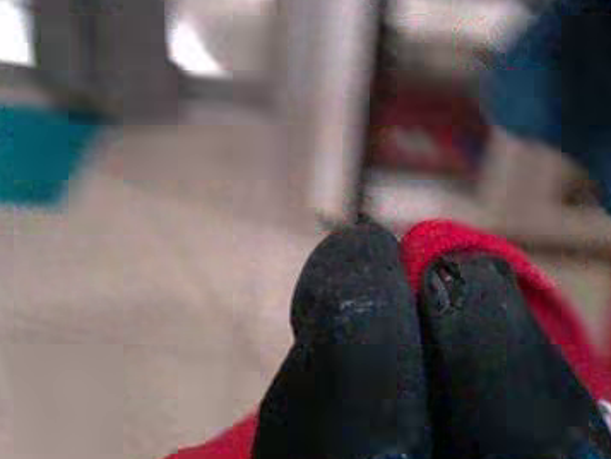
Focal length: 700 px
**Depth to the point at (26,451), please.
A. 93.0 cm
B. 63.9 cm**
A

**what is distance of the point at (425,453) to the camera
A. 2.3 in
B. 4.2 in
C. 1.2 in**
A

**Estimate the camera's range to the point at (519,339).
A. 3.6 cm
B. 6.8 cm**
B

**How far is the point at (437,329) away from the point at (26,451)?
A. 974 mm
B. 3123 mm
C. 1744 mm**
A

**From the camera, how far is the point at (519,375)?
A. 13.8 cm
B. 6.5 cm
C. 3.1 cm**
B

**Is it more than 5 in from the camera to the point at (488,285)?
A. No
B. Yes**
A

